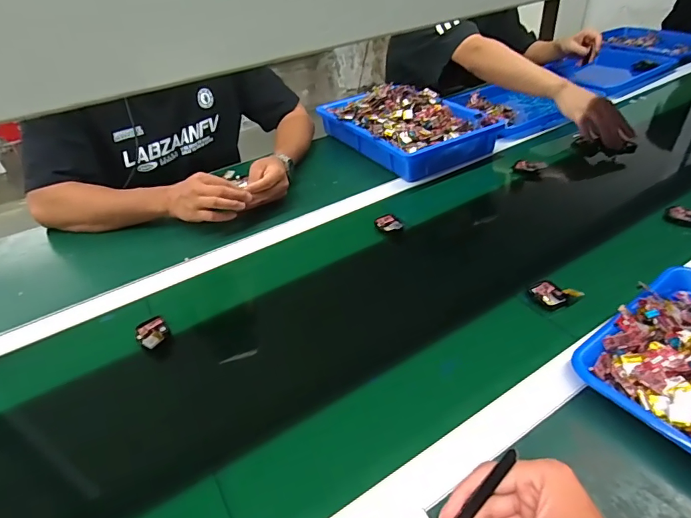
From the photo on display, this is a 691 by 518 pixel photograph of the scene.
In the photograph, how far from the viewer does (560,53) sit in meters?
1.195

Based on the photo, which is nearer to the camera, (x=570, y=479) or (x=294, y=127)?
(x=570, y=479)

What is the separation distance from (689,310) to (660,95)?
1709mm

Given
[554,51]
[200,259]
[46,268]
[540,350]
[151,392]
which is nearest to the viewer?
[540,350]

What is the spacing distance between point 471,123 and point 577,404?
62.1 centimetres

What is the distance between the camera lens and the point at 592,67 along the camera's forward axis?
124.5 centimetres

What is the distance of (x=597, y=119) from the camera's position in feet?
2.751

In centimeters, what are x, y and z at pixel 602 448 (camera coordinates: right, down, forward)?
(23.8, 17.6, 40.0)

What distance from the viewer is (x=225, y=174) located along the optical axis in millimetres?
866

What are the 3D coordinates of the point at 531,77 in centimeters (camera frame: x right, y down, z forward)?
(39.4, -38.6, 91.4)

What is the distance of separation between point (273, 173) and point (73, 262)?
395 mm

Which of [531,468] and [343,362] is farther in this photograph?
[343,362]

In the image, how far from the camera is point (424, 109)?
93.3cm

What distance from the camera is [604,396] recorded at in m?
0.411

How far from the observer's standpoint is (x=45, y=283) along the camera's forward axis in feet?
2.404

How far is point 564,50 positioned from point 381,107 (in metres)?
0.619

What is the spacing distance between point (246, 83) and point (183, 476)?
0.832 meters

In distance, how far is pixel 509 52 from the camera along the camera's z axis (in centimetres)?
93.2

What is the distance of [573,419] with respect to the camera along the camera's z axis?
1.372 ft

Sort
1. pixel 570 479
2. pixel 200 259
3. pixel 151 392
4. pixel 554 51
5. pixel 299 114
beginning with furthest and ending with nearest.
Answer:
pixel 554 51, pixel 299 114, pixel 151 392, pixel 200 259, pixel 570 479

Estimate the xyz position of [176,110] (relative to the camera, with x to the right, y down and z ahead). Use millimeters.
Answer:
(-334, -294, 853)

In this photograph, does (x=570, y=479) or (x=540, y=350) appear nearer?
(x=570, y=479)

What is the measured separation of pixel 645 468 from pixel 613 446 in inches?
1.08
